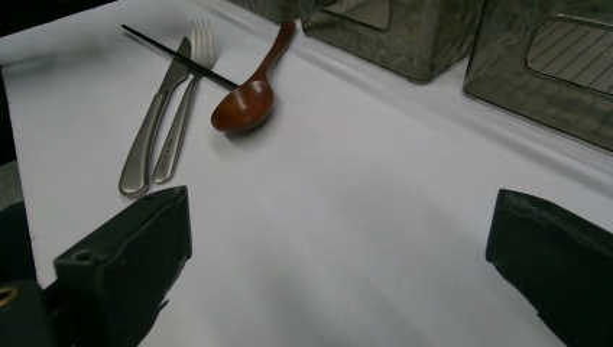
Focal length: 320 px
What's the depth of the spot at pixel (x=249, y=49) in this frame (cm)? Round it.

31

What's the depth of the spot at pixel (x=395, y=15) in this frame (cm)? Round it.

22

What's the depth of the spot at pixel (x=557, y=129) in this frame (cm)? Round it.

18

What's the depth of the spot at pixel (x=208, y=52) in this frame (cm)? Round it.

30

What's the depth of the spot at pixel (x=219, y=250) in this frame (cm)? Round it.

16

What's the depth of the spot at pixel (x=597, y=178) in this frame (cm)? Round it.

16

